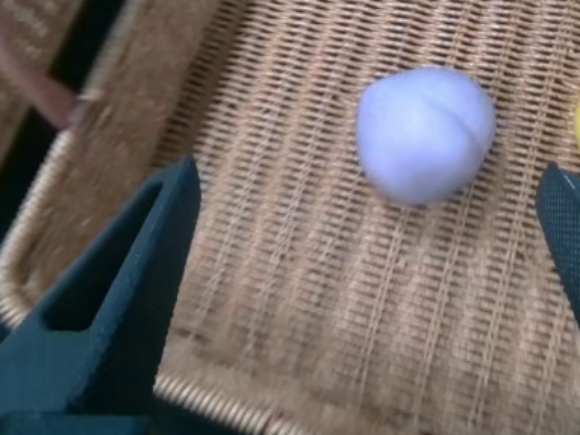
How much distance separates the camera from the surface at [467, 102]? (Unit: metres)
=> 0.219 metres.
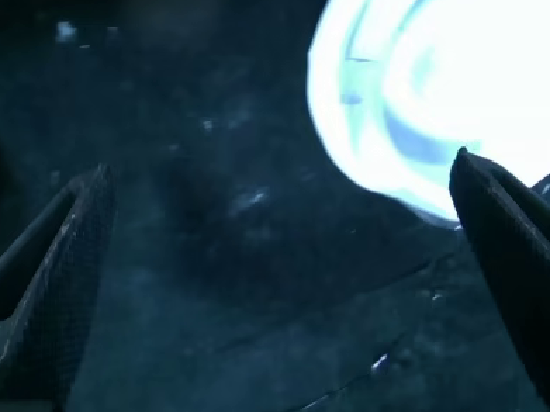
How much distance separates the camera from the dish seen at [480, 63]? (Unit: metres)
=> 0.171 metres.
